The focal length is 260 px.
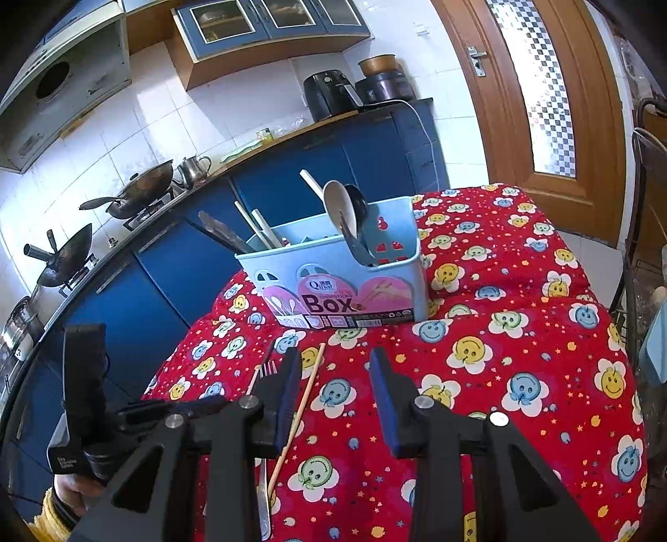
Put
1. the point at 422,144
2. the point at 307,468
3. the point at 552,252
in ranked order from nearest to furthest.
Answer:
1. the point at 307,468
2. the point at 552,252
3. the point at 422,144

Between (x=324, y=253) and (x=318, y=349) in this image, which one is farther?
(x=318, y=349)

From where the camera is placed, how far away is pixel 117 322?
0.59 meters

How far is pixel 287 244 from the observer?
307mm

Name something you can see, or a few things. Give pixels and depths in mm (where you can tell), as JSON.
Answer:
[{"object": "box", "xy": [334, 284], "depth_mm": 240}, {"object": "wooden chopstick", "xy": [303, 401]}, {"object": "wooden door", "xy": [555, 104]}]

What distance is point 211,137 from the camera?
1.01 metres

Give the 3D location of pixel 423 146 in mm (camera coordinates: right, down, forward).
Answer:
(502, -804, 1213)

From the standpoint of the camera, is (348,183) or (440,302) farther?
(348,183)

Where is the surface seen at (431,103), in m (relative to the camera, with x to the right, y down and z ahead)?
(0.576, -1.104, 1.136)

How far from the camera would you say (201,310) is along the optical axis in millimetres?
775

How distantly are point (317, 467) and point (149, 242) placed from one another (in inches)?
29.71

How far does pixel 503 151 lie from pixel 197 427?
156.3 centimetres

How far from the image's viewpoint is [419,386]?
188 mm

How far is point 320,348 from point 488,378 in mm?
164

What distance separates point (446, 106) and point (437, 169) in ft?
1.35

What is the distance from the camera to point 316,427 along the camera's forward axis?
19.3 centimetres

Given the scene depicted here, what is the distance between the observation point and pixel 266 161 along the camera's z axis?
0.76 metres

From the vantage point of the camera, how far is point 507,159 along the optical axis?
40.36 inches
